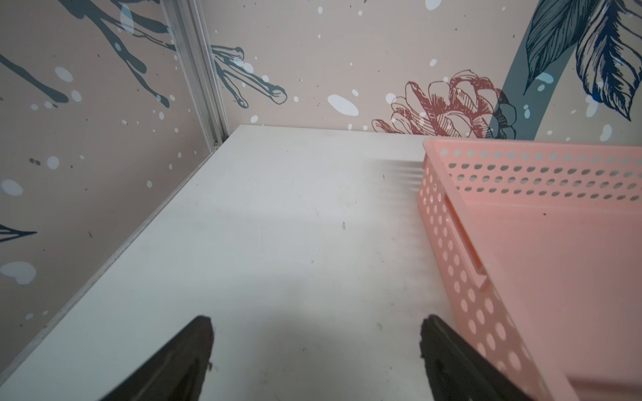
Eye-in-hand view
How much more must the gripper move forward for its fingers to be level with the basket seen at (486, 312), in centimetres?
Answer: Close to 4 cm.
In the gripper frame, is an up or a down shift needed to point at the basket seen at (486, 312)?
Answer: In the gripper's own frame, the vertical direction toward the basket seen at (486, 312) is down.
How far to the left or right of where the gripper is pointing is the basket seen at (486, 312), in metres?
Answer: 0.11 m right to line up with the basket seen at (486, 312).
